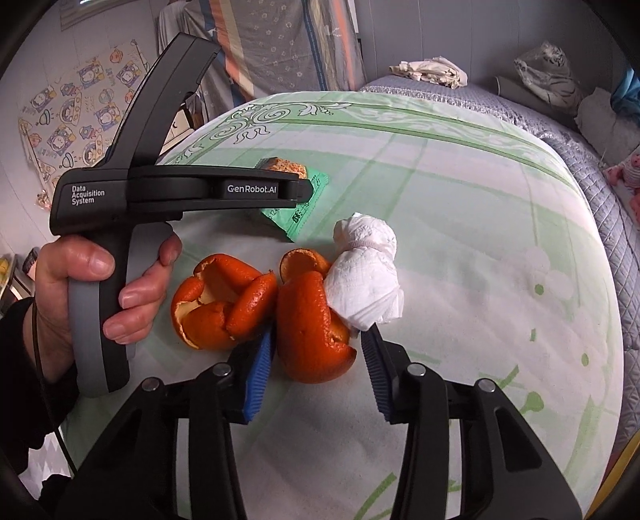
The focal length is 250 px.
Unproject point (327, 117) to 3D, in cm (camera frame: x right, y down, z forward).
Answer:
(1.2, -22.6, 34.3)

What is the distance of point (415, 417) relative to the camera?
0.185ft

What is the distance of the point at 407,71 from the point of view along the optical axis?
1.141m

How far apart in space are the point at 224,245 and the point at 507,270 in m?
0.219

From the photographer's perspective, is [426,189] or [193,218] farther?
[193,218]

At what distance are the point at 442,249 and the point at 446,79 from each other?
5.170 ft

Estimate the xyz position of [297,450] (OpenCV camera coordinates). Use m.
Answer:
(-0.011, 0.092, 0.092)

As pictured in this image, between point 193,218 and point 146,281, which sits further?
point 193,218

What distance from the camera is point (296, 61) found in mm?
1374

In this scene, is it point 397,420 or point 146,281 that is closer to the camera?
point 397,420

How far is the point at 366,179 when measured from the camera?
0.221m

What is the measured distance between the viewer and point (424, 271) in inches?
5.88

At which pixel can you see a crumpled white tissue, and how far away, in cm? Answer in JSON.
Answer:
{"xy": [366, 276], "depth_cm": 10.7}

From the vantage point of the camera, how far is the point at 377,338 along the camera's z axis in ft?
0.312

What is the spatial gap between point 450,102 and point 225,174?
48.19 inches

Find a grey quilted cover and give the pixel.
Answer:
[595, 169]

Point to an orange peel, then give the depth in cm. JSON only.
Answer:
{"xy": [316, 328], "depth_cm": 9.8}

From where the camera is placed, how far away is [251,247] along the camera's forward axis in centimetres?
18.6

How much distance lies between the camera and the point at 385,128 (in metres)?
0.297

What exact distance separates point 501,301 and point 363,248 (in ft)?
0.324
